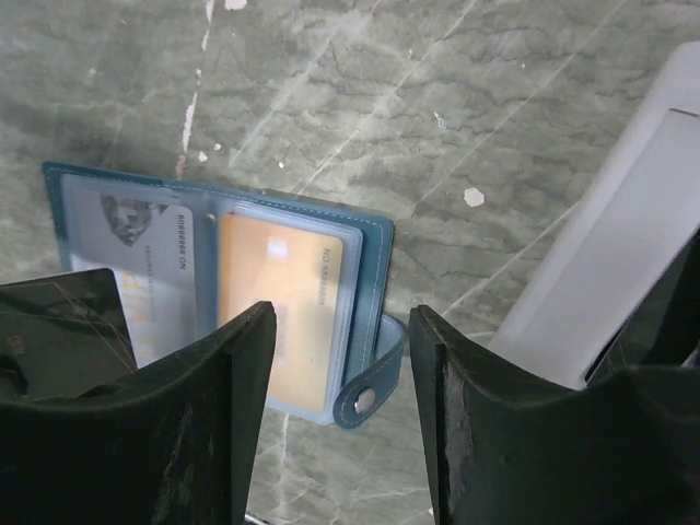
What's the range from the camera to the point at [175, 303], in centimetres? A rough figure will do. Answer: 20
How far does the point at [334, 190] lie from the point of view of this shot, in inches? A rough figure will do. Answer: 7
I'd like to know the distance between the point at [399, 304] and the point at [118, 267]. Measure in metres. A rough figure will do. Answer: 0.13
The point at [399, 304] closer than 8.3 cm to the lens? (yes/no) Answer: No
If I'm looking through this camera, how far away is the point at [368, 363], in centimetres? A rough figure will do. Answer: 19
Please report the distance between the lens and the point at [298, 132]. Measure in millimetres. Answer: 166
